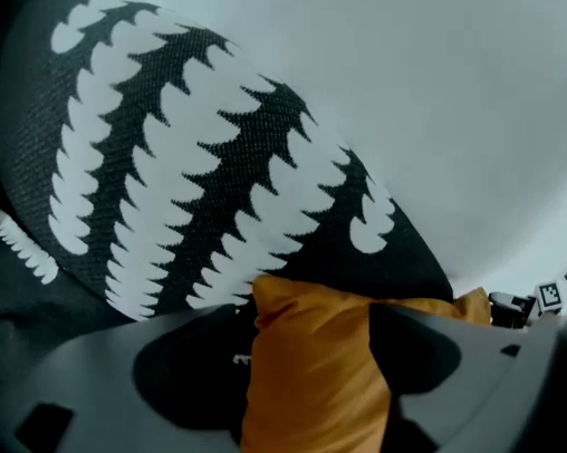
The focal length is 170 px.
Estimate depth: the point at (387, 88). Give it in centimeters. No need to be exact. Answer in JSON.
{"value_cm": 9}
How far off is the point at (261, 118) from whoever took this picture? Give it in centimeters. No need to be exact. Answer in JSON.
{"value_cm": 8}
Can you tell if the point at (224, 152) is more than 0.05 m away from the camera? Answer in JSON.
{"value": true}
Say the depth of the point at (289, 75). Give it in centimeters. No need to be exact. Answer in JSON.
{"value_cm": 10}
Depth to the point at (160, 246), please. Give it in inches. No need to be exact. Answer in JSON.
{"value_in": 4}
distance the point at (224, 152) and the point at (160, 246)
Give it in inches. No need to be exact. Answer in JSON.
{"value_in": 3}
